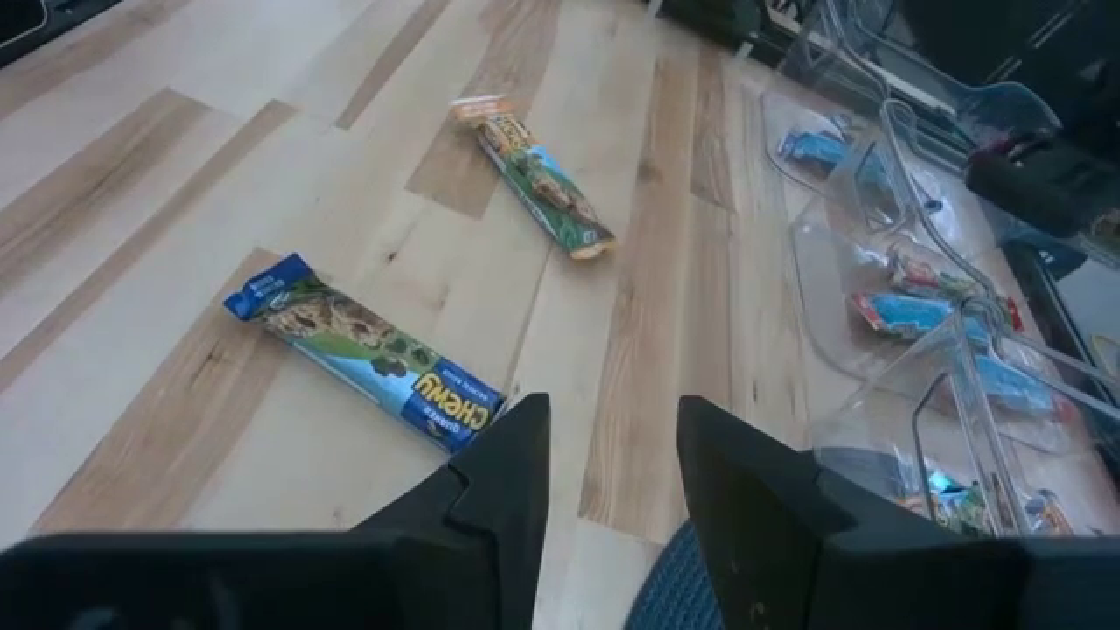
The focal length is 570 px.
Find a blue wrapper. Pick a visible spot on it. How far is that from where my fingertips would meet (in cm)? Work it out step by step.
Where the fingertips would meet: pixel (616, 417), depth ≈ 10.9 cm
Blue wrapper: pixel (422, 387), depth ≈ 23.8 cm
Ahead = object depth - fingertip depth = 23.8 - 10.9 = 12.9 cm
Right of the fingertips ≈ -6.9 cm
Down from the fingertips ≈ 1.0 cm
Distance = √(ahead² + right² + down²) = √(12.9² + (-6.9)² + 1.0²) = 14.7 cm
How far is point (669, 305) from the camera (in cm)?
34.6
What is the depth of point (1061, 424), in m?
0.423
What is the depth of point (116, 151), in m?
0.264
